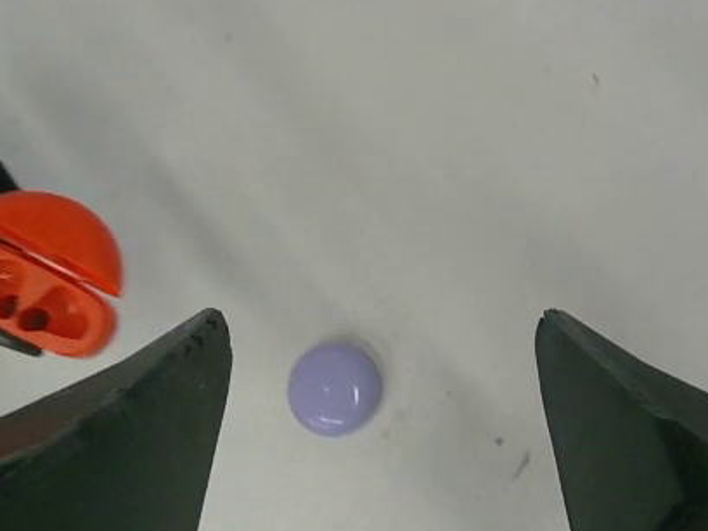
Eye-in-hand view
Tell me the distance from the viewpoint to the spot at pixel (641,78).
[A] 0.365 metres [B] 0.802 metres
[A]
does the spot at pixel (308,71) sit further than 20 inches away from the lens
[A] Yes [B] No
[B]
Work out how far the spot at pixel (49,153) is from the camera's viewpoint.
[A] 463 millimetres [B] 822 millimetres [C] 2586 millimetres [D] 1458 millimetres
[A]
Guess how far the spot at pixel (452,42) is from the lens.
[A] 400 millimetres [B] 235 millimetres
[A]
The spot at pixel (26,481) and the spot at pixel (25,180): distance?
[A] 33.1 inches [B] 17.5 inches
[B]
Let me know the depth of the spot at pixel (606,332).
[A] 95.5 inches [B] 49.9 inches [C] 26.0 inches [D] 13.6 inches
[D]
